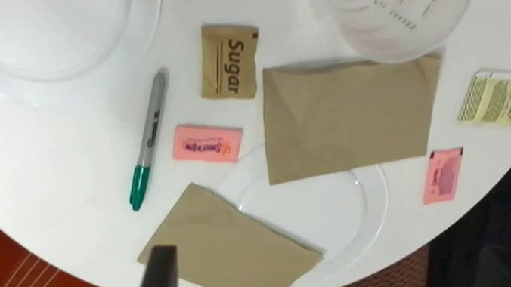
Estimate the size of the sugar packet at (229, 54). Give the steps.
Real span ~ 6.2 cm
Edge pixels: (229, 26), (229, 98)
Apparent span = 98 - 26 = 72 px
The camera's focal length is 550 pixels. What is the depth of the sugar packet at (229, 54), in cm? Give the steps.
Distance from the camera = focal length * real span / apparent span = 550 * 6.2 / 72 = 47.4 cm
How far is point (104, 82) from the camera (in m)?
0.47
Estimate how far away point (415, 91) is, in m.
0.51
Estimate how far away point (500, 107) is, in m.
0.54
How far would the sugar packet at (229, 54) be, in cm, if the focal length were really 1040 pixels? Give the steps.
Distance from the camera = focal length * real span / apparent span = 1040 * 6.2 / 72 = 89.6 cm
